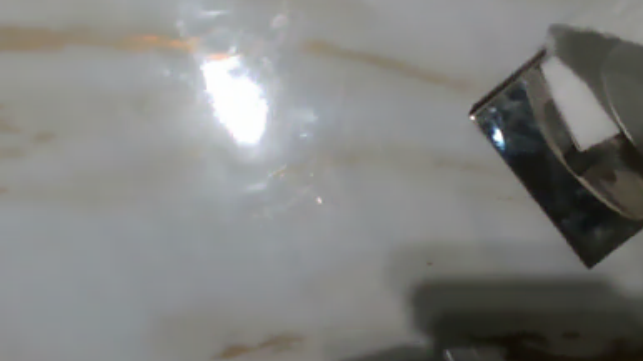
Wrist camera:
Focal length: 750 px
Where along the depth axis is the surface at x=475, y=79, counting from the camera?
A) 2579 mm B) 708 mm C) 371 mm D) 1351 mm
C)
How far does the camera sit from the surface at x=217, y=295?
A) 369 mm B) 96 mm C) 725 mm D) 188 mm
A)
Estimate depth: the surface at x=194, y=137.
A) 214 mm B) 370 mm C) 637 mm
B)
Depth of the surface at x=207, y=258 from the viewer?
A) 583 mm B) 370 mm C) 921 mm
B)
